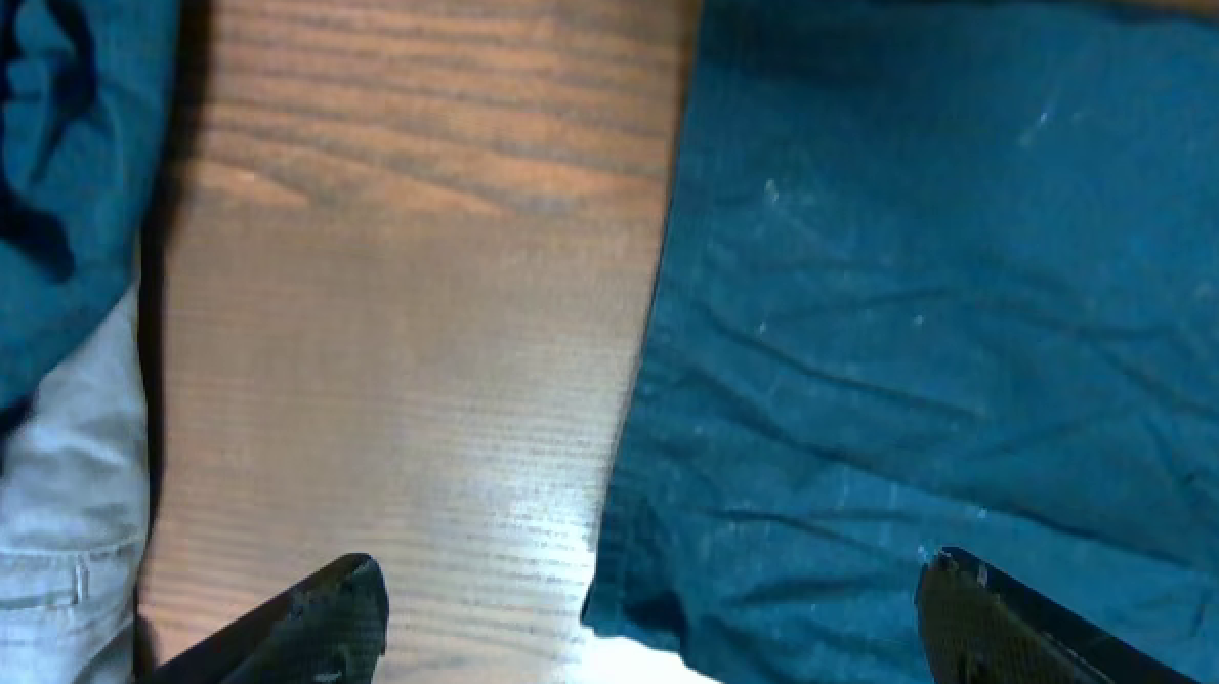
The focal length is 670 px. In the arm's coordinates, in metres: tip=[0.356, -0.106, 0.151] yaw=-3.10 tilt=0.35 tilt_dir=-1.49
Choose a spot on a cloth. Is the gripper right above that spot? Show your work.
Cloth: pixel (70, 482)
Going straight down, the gripper lands at: (657, 394)
Gap right in the image ~ -0.211 m
Gap up in the image ~ -0.031 m
Image right, in the arm's axes = (cos(yaw), sin(yaw)) = (cos(-3.10), sin(-3.10)) = (-0.999, -0.042)
Image up, in the arm's axes = (-sin(yaw), cos(yaw)) = (0.042, -0.999)
Move = gap right * image right + gap up * image up = -0.211 * (-0.999, -0.042) + (-0.031) * (0.042, -0.999) = (0.209, 0.040) m
New position = tip + move = (0.356, -0.106) + (0.209, 0.040) = (0.565, -0.066) m
Distance to move = sqrt(0.209**2 + 0.040**2) = 0.213 m
Lined up (within 0.02 m)? 0.213 >= 0.02, so no
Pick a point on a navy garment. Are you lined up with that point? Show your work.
Navy garment: pixel (972, 343)
Going straight down, the gripper lands at: (657, 394)
Gap right in the image ~ 0.118 m
Gap up in the image ~ 0.021 m
Image right, in the arm's axes = (cos(yaw), sin(yaw)) = (cos(-3.10), sin(-3.10)) = (-0.999, -0.042)
Image up, in the arm's axes = (-sin(yaw), cos(yaw)) = (0.042, -0.999)
Move = gap right * image right + gap up * image up = 0.118 * (-0.999, -0.042) + 0.021 * (0.042, -0.999) = (-0.117, -0.026) m
New position = tip + move = (0.356, -0.106) + (-0.117, -0.026) = (0.239, -0.132) m
Distance to move = sqrt((-0.117)**2 + (-0.026)**2) = 0.120 m
Lined up (within 0.02 m)? 0.120 >= 0.02, so no
